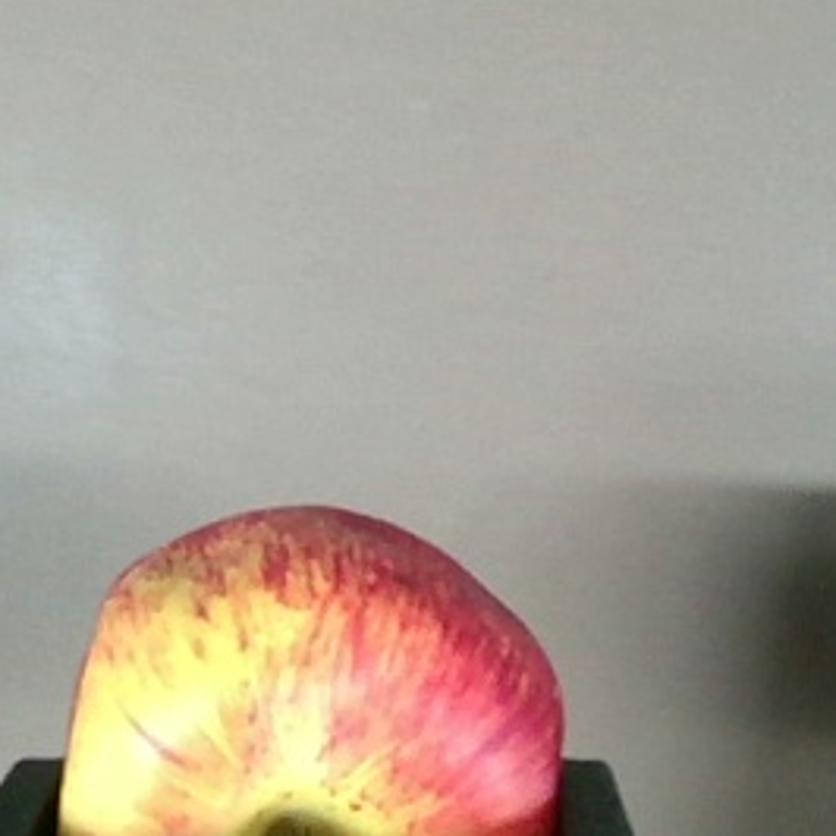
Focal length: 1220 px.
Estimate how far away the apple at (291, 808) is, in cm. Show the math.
Physical size: about 5.8 cm
Endpoints: (62, 796), (555, 822)
Size in the image = sqrt((555 - 62)^2 + (822 - 796)^2) = 494 px
Depth = focal length * physical size / size in the image = 1220 * 5.8 / 494 = 14.3 cm
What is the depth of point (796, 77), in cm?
35.0
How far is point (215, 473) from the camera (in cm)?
37.1
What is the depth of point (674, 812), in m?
0.36
